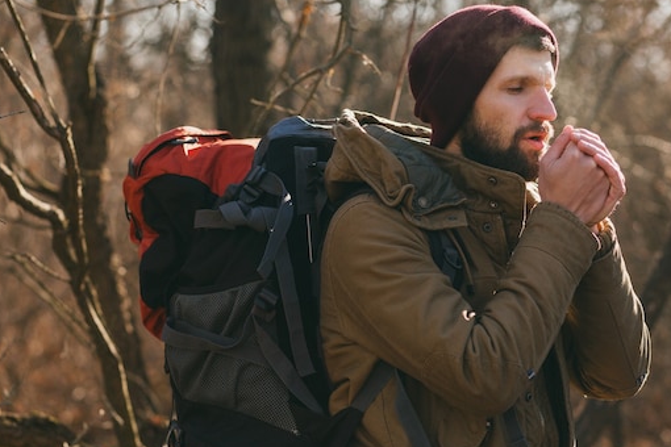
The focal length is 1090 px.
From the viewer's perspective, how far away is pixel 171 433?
2.57m

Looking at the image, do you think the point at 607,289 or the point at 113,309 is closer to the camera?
the point at 607,289

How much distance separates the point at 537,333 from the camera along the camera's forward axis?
2.26 m

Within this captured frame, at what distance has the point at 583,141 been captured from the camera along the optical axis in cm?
244

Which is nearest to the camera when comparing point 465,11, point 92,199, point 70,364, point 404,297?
point 404,297

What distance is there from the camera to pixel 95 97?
14.0ft

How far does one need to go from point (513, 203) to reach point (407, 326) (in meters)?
0.43

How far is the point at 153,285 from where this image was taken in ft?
8.59

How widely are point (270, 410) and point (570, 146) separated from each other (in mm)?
891

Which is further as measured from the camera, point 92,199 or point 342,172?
point 92,199

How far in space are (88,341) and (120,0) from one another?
3.60 meters

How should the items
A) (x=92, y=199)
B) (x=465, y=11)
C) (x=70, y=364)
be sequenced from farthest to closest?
(x=70, y=364), (x=92, y=199), (x=465, y=11)

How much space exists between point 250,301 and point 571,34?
5010mm

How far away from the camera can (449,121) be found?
2616 mm

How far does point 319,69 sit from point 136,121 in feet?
22.4

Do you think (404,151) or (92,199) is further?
(92,199)

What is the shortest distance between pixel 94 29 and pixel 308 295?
2.03 metres

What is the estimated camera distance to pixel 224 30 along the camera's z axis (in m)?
4.95

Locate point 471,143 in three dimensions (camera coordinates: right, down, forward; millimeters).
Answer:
(326, -190, 2606)

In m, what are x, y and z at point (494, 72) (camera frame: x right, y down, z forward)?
(0.37, -0.36, 2.57)

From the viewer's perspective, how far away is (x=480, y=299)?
2.43 m

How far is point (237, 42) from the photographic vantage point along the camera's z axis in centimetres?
492

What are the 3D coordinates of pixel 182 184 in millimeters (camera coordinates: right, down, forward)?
(-361, -91, 2567)
